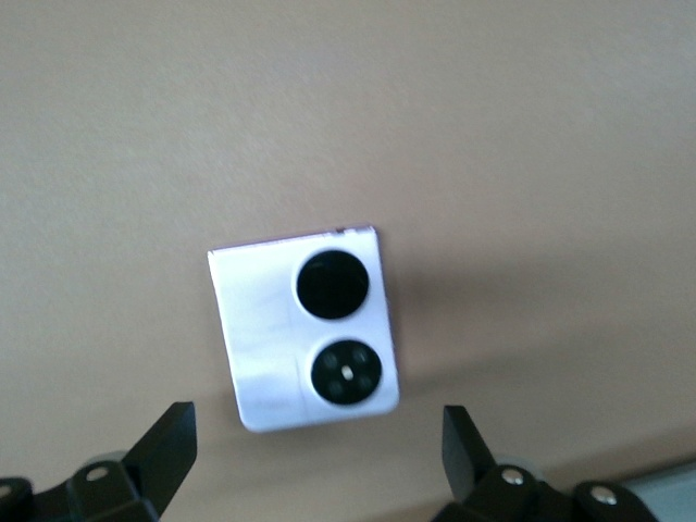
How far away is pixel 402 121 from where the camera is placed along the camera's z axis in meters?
0.196

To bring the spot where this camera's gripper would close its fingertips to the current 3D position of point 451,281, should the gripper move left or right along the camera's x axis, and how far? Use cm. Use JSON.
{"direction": "right", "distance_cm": 6.0}

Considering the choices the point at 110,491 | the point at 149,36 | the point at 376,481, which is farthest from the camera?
the point at 376,481

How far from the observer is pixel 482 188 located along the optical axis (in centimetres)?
20.0

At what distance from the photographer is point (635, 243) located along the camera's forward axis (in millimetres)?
203

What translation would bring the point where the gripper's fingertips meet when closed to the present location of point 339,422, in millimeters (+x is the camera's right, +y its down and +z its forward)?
(5, 20, 45)

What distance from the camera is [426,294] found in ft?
0.671

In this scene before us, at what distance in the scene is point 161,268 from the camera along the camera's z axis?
200mm

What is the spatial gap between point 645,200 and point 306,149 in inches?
6.50

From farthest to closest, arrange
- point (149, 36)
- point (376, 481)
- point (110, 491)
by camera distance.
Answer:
point (376, 481)
point (149, 36)
point (110, 491)

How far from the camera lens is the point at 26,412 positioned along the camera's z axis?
20.4 cm

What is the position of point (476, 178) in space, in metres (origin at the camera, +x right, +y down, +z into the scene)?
(0.060, -0.040, 0.199)

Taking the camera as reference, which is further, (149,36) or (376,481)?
(376,481)

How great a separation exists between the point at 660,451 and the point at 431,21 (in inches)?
9.51

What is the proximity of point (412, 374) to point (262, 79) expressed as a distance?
157mm

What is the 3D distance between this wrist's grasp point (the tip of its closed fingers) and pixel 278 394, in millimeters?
37

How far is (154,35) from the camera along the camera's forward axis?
19.0cm

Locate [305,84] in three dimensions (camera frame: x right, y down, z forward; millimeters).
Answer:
(-21, -82, 194)

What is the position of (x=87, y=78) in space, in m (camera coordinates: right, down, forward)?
(-0.121, -0.084, 0.191)

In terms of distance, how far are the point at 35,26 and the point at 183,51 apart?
0.067 metres

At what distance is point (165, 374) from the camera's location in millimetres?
204

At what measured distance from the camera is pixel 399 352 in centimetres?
20.7

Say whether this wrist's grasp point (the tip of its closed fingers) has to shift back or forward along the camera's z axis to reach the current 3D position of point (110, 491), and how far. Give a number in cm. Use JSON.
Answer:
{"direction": "back", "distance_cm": 6.4}

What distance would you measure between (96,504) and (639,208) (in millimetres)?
240

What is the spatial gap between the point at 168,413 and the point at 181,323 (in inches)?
2.80

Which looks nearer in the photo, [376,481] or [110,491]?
[110,491]
